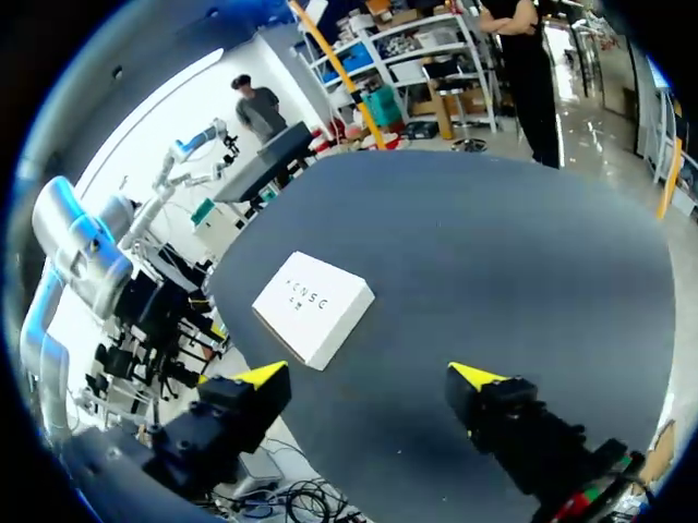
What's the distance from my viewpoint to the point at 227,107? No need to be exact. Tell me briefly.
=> Approximately 203 cm.
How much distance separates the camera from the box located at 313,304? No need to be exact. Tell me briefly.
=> Depth: 36 cm.
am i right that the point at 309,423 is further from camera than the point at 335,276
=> Nope.
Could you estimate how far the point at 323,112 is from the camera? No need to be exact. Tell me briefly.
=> Approximately 288 cm.
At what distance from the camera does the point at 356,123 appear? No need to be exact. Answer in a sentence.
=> The camera is 281 cm from the point at 356,123.
